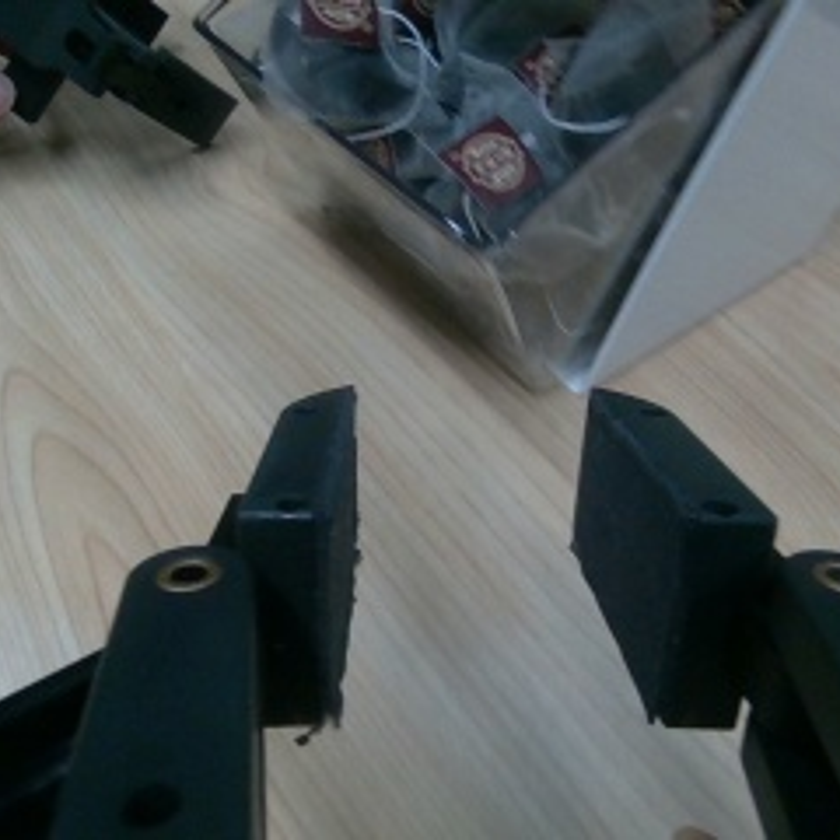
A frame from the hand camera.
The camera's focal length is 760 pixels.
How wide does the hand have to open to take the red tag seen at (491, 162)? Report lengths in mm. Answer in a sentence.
The true width of the red tag seen at (491, 162) is 16 mm.
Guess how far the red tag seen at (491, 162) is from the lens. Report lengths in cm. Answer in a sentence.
The red tag seen at (491, 162) lies at roughly 17.5 cm from the camera.
